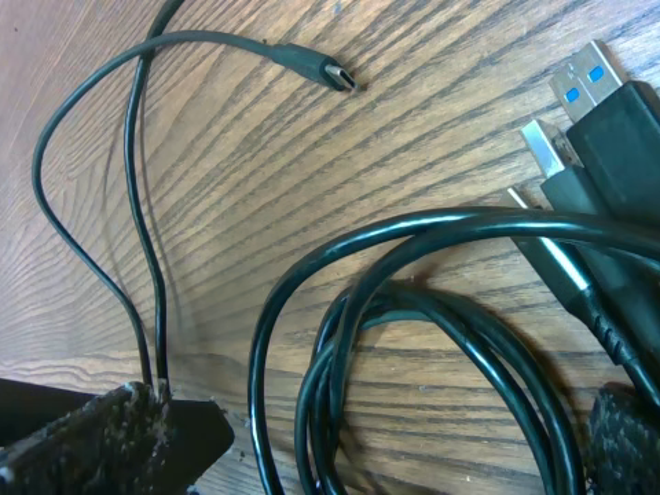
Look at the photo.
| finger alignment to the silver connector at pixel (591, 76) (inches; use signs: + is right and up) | [1.8, 2.5] |
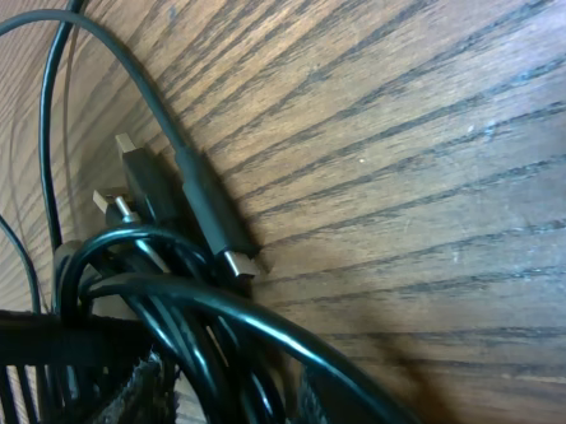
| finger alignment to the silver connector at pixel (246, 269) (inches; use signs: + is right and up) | [0.1, 0.8] |
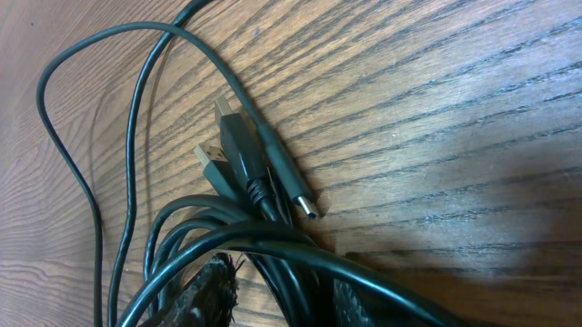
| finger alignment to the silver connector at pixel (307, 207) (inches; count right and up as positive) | [0.3, 0.6] |
